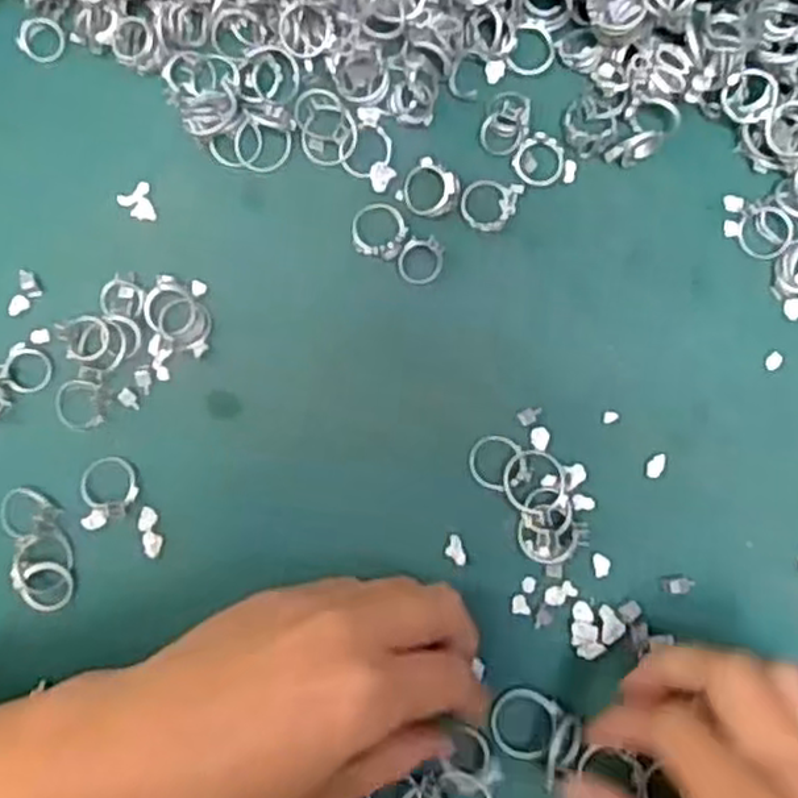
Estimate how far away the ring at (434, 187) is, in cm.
34.7
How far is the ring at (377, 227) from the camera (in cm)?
34.7
